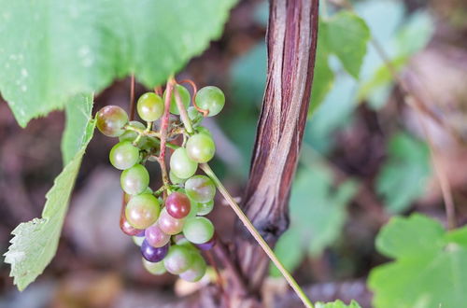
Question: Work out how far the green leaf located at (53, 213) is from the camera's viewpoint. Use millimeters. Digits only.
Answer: 349

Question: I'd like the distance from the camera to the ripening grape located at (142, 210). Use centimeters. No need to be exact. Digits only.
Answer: 34

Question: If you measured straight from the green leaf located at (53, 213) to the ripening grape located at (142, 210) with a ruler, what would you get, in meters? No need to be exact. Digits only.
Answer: 0.04

